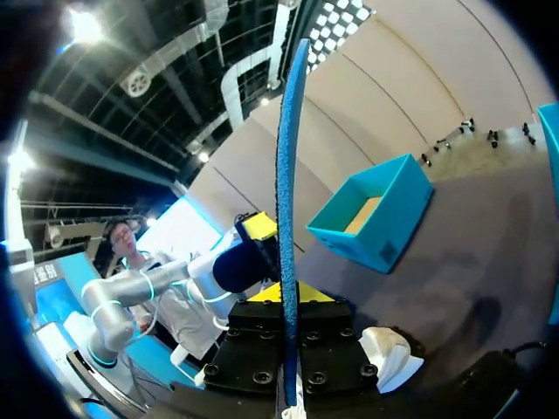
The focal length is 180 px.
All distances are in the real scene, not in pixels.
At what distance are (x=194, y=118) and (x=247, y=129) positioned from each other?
13.319ft

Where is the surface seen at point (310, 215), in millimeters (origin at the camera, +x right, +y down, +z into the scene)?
(194, 4, 1919)

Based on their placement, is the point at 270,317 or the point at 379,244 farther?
the point at 379,244

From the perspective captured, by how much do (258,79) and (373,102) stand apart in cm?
457.3

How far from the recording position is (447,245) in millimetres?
279

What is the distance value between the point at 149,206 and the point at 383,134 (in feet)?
22.499

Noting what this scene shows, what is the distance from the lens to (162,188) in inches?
202.66

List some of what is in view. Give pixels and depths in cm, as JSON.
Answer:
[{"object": "insole", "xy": [287, 175], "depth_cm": 8.1}]

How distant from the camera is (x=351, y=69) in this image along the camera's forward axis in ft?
5.437

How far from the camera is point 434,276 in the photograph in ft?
0.865

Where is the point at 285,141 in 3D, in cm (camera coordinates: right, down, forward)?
(-0.3, -3.3, 8.0)

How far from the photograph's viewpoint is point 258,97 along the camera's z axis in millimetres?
5300

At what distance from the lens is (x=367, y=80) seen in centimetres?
167.8

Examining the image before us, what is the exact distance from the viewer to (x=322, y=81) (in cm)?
182.1

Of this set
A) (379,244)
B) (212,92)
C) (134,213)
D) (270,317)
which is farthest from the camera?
(134,213)

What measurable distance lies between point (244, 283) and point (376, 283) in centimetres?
31.4

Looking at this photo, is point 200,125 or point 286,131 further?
point 200,125

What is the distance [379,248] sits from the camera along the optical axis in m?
0.377
